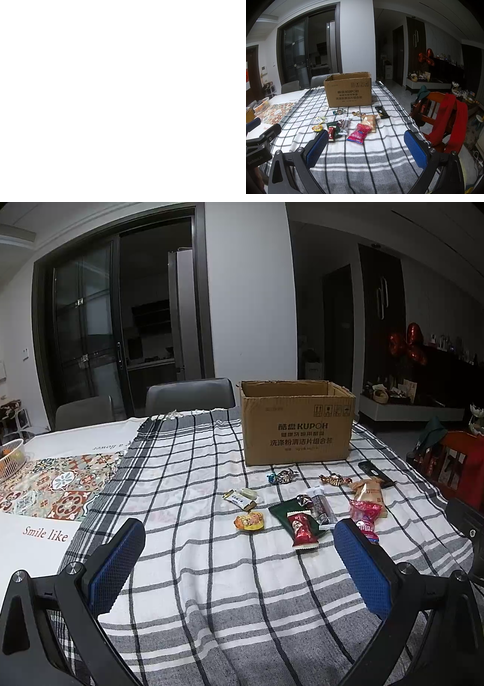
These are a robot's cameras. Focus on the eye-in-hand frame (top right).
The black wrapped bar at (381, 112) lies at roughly 412 mm from the camera.
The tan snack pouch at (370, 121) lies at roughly 329 mm from the camera.
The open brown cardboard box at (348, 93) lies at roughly 441 mm from the camera.
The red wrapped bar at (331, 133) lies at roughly 281 mm from the camera.
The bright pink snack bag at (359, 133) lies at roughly 291 mm from the camera.
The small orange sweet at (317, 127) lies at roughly 318 mm from the camera.
